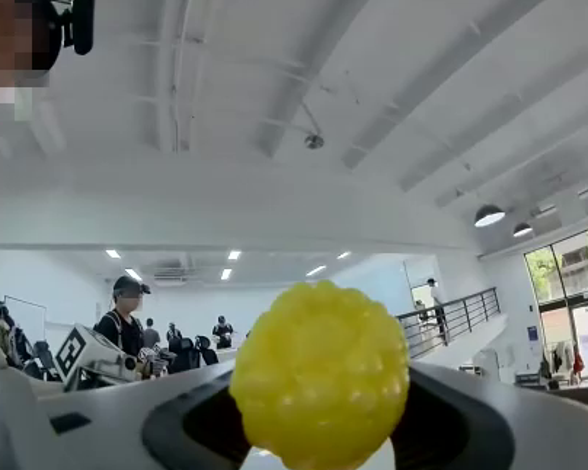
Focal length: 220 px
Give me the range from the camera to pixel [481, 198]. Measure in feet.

around 14.3 ft

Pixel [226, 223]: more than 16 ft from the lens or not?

no

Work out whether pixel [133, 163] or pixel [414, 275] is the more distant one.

pixel [414, 275]

